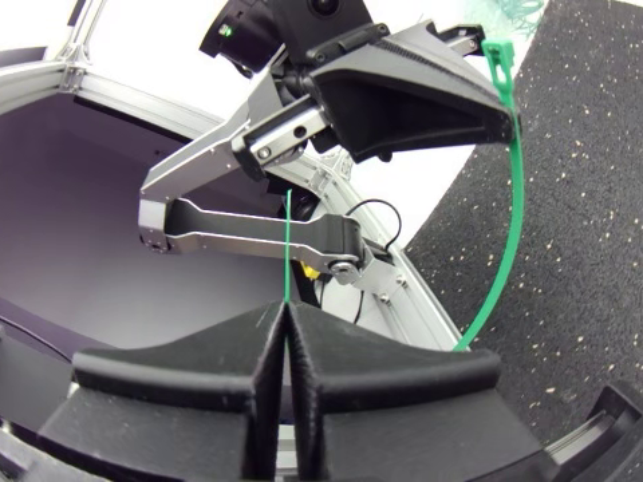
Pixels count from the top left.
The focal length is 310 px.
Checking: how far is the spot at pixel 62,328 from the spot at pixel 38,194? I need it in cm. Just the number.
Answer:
99.8
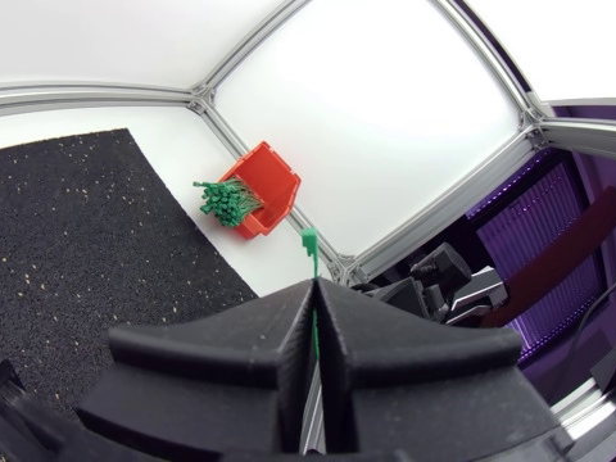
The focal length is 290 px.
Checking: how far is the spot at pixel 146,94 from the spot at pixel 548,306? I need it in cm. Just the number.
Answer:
387.3
